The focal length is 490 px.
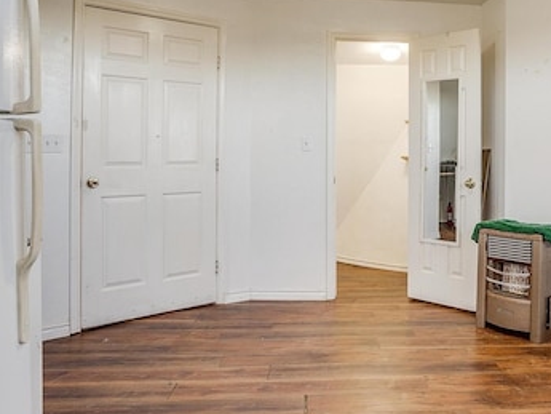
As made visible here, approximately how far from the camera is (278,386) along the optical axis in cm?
248

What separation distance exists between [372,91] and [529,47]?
222 cm

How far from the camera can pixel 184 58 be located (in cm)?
355

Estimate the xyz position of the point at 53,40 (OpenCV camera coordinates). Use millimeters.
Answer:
(-1326, -1022, 3144)

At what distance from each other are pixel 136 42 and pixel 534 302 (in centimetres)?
305

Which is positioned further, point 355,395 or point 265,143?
point 265,143

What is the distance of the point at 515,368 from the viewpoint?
2502 mm

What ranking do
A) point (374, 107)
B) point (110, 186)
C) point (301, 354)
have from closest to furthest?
1. point (301, 354)
2. point (110, 186)
3. point (374, 107)

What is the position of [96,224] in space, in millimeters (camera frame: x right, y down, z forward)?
(-1113, 93, 3391)

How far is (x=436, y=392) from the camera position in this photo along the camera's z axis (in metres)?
2.30

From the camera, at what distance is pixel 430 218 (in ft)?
12.0

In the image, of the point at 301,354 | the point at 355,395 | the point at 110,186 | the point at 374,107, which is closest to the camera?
the point at 355,395

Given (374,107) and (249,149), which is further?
(374,107)

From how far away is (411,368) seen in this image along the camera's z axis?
2576 millimetres

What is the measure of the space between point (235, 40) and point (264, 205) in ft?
4.17

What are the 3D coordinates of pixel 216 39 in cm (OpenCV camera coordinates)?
(-43, -125, 364)

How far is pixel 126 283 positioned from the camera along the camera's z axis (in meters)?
3.54

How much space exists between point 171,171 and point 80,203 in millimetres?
602

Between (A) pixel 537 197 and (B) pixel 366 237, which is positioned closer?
(A) pixel 537 197

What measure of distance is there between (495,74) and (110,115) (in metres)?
2.68

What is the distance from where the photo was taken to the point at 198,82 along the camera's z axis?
3.62 meters

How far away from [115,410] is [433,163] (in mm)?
2551

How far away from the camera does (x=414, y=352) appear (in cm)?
278
